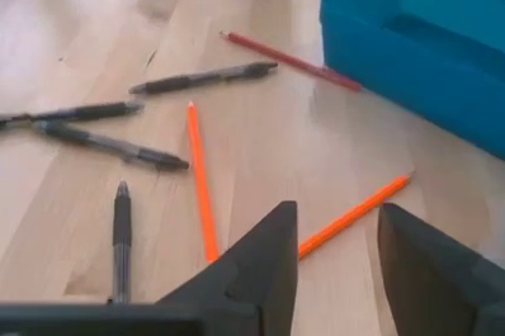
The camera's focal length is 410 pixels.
To get the blue tray seen at (495,58) out of the picture by the shortest sideways route, do I slide it left or right?
right
In a per-half count of items, which half's total, right or left, does the orange pencil seen at (340,225) add to?
right
